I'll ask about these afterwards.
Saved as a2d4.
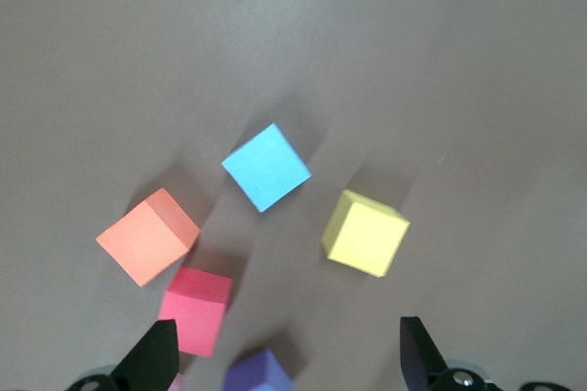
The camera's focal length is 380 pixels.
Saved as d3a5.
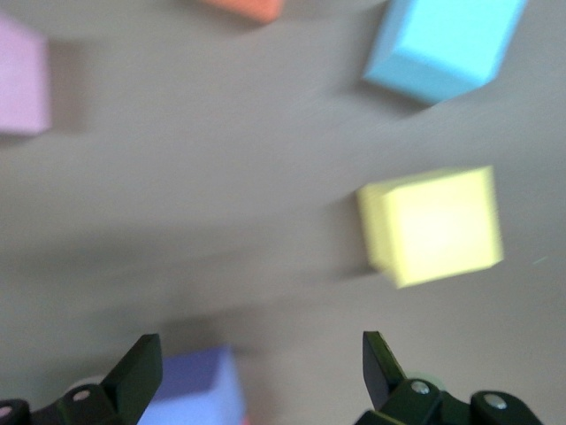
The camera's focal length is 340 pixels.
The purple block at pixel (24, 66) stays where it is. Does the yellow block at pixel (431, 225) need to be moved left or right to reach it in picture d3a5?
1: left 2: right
1
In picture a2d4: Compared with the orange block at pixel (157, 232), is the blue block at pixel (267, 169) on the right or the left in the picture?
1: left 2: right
2
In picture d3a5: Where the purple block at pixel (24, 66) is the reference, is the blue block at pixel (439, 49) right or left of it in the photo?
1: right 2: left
1
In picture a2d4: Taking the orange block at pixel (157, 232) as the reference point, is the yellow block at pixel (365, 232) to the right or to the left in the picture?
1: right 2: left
1
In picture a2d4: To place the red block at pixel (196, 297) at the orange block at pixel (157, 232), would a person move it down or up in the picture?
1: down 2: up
2
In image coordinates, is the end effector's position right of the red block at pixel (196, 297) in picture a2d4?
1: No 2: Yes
2
